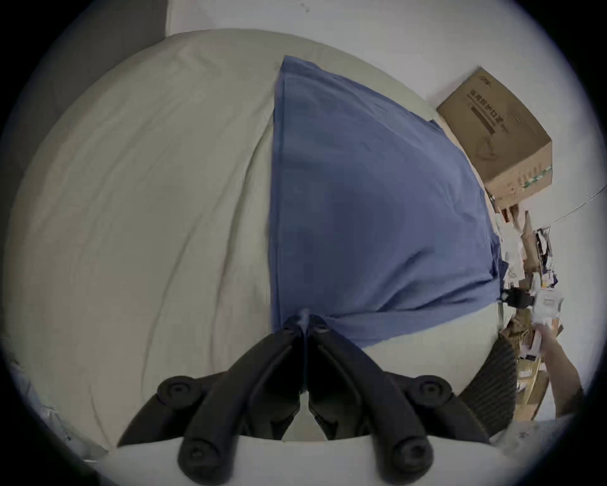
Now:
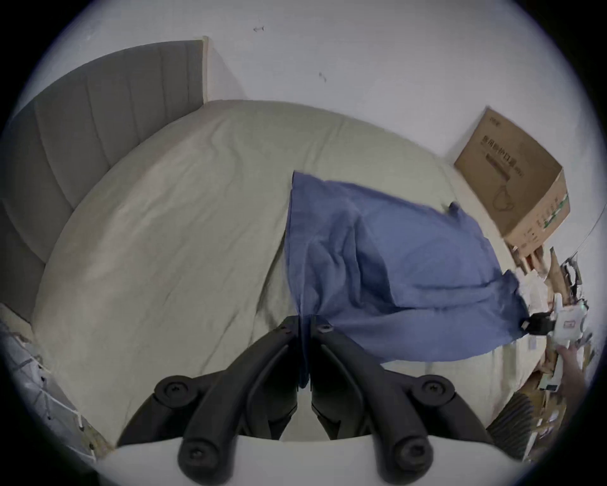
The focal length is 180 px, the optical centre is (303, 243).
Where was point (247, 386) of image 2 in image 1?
on the gripper
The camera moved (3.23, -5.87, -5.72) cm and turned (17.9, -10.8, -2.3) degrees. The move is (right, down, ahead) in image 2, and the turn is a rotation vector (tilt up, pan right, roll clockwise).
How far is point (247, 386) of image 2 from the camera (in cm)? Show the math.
In image 1: it moves with the camera, so can't triangulate
Estimated depth ≈ 4.8 cm
